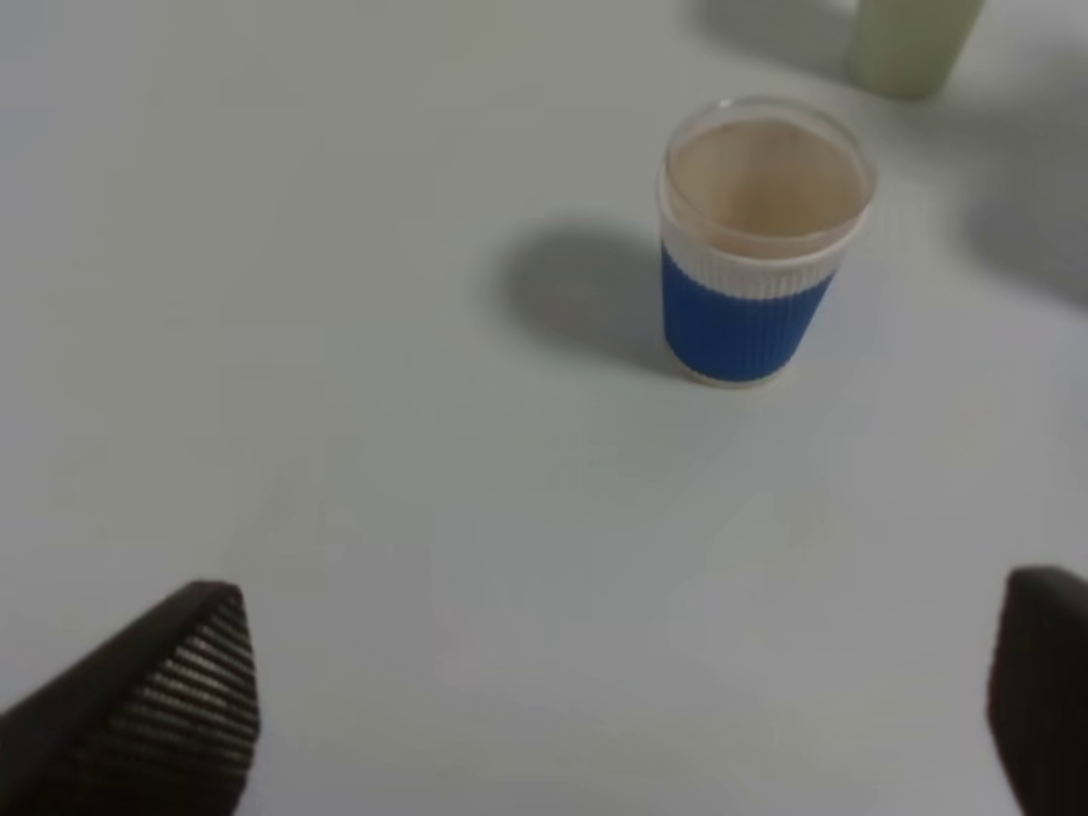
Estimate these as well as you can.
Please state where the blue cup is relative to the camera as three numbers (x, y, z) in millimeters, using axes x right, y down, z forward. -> (46, -52, 230)
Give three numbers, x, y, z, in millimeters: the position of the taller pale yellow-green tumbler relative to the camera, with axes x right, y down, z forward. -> (107, -105, 305)
